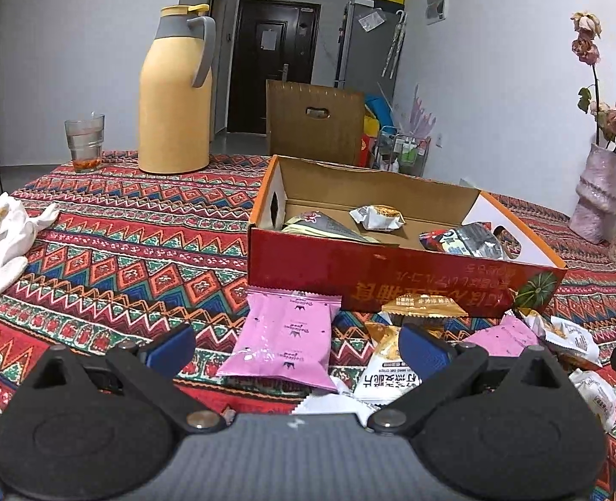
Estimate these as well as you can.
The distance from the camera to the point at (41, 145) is 92.0 inches.
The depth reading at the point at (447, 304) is 8.6 inches.
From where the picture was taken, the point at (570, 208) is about 31.1 inches away.
